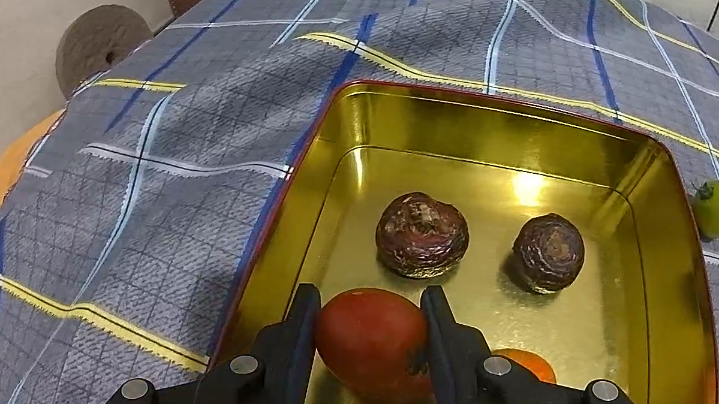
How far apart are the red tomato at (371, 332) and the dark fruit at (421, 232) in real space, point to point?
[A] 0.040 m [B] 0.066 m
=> [B] 0.066 m
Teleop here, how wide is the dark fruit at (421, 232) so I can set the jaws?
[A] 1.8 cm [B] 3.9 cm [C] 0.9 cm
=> [B] 3.9 cm
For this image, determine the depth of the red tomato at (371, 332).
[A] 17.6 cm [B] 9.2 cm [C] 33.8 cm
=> [B] 9.2 cm
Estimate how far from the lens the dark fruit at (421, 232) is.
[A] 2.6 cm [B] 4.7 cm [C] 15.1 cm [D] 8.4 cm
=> [C] 15.1 cm
